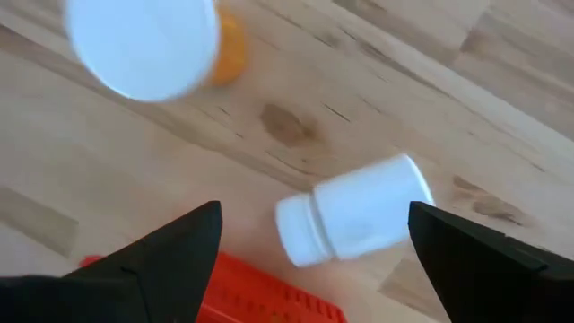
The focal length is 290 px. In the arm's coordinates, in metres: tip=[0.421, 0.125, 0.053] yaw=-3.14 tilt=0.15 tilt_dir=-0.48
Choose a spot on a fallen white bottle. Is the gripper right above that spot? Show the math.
Fallen white bottle: at (354, 220)
Going straight down, the gripper lands at: (323, 180)
Error right in the image: about 0.015 m
Error up in the image: about -0.015 m
Image right, in the arm's axes = (cos(yaw), sin(yaw)) = (cos(-3.14), sin(-3.14)) = (-1.000, -0.002)
Image up, in the arm's axes = (-sin(yaw), cos(yaw)) = (0.002, -1.000)
Move = error right * image right + error up * image up = 0.015 * (-1.000, -0.002) + (-0.015) * (0.002, -1.000) = (-0.015, 0.015) m
Goal = tip + move = (0.421, 0.125) + (-0.015, 0.015) = (0.406, 0.140) m
Length of the move = sqrt((-0.015)^2 + 0.015^2) = 0.021 m
Lined up (within 0.02 m)? 0.021 >= 0.02, so no
